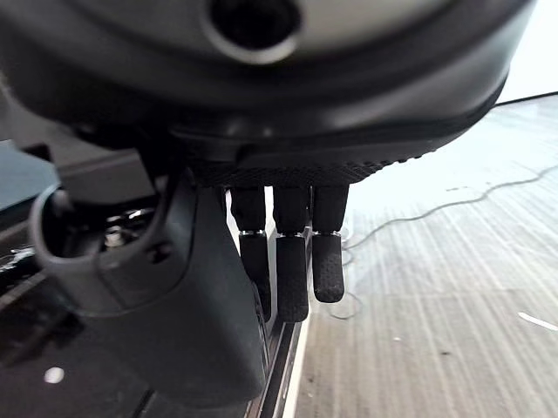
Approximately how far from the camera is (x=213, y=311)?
5.9cm

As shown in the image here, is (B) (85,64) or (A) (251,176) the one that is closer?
(B) (85,64)

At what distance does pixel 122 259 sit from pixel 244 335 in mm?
41

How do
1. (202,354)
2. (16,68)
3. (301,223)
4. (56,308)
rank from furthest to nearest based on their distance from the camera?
(56,308)
(301,223)
(202,354)
(16,68)

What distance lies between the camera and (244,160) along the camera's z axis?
2.34 inches

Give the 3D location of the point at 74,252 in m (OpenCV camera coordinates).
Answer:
(-0.035, 0.006, 0.046)

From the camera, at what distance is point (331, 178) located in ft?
0.261

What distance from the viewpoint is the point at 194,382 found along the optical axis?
64mm

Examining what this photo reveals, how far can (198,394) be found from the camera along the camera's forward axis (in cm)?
6.7

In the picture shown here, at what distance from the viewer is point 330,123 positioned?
0.054m

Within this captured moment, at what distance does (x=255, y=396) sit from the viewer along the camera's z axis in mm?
78

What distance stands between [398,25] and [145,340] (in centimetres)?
7.4

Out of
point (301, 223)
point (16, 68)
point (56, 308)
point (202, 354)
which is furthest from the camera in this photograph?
point (56, 308)

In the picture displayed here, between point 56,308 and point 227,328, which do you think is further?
point 56,308

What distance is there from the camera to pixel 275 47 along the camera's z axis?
4.5 cm

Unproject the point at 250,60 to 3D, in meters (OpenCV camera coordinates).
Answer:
(-0.005, -0.027, 0.046)

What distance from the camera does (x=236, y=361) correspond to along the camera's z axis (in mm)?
68

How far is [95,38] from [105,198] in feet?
0.084

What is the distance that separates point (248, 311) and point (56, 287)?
0.046 metres

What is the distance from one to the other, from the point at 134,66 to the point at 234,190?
80 mm

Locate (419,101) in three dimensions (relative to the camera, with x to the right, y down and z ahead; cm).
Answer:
(2.8, -2.3, 5.3)

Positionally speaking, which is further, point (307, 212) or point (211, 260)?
point (307, 212)

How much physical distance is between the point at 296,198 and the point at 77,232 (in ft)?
0.322
